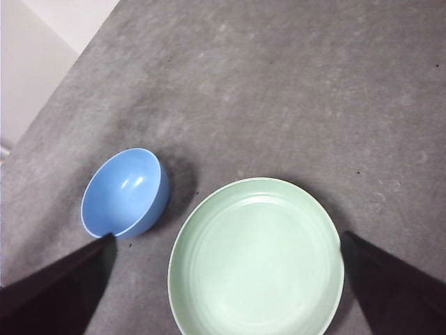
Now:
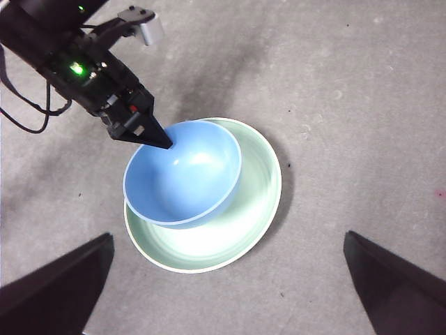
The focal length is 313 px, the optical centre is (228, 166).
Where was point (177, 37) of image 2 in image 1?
[235, 76]
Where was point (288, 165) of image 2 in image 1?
hidden
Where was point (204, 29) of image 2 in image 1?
[264, 67]
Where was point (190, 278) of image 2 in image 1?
out of view
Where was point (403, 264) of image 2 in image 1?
on the gripper
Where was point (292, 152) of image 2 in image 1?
[360, 227]
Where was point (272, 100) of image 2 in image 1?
[337, 157]
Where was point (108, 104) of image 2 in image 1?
moved
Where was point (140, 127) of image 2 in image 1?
moved
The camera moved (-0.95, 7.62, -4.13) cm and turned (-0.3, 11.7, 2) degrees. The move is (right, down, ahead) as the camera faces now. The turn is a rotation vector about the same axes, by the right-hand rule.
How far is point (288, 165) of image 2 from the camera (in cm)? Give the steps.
In image 1: hidden, so can't triangulate
Estimated depth ≈ 38.9 cm
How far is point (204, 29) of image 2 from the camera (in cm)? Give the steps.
In image 1: (264, 67)
Lens distortion: small
With the camera's turn undone = (264, 67) rotated by (0.3, -11.7, -2) degrees = (196, 65)
Disparity in y = 65 − 29 = 36 px
Pixels from centre = 65 − 166 = -101 px
Depth = (focal length × move down − pixels from centre × move ahead) ÷ disparity = (313 × 7.62 − (-101) × (-4.13)) ÷ 36 = (2385.06 − 417.13) ÷ 36 = 1967.93 ÷ 36 = 54.7 cm
